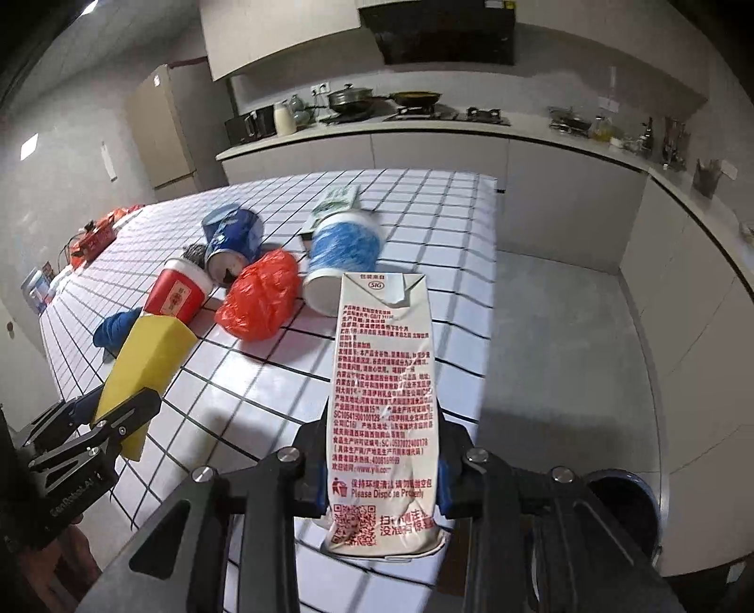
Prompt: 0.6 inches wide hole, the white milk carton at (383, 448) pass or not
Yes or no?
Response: no

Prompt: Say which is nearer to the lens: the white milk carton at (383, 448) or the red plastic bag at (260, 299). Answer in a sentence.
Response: Looking at the white milk carton at (383, 448) and the red plastic bag at (260, 299), the camera sits closer to the white milk carton.

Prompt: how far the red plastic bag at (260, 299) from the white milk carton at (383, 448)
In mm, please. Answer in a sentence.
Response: The Euclidean distance from the red plastic bag at (260, 299) to the white milk carton at (383, 448) measures 179 millimeters.

